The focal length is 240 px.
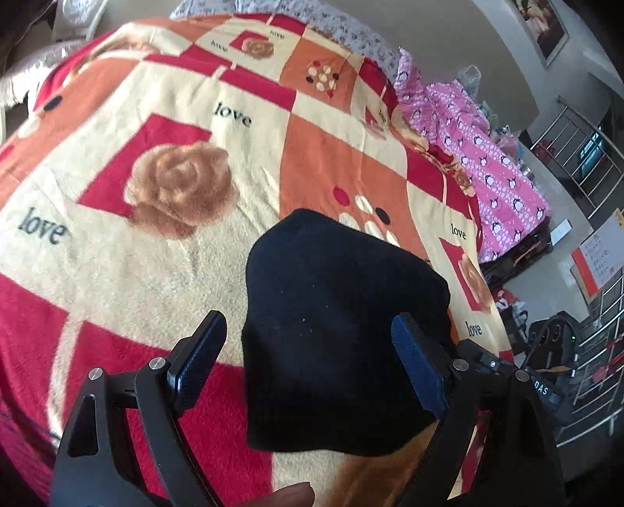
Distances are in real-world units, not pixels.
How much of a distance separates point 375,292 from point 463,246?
432 millimetres

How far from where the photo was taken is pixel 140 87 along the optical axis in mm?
197

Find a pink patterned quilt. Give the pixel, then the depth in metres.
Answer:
(484, 155), 0.838 metres

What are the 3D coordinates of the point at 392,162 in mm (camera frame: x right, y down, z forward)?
(154, -170, 401)

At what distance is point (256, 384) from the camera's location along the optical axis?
0.116 meters

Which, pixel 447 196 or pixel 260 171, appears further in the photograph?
pixel 447 196

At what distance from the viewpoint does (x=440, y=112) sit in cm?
103.3

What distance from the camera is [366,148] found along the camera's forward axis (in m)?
0.373

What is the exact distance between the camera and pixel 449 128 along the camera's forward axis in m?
1.015

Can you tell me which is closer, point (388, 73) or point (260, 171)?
point (260, 171)

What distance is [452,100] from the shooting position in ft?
3.269

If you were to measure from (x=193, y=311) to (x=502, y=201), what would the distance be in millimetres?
1104

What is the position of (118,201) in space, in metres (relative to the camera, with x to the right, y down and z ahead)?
(-0.148, -0.041, 0.140)

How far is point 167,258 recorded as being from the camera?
14.2 centimetres

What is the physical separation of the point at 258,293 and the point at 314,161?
0.224 m

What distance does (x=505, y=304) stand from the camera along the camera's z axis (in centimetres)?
129.5

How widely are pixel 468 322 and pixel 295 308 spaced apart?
309 millimetres

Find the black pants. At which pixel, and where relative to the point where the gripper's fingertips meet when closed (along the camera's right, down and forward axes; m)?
(335, 332), offset (0.015, 0.008, -0.006)

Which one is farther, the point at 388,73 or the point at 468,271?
the point at 388,73
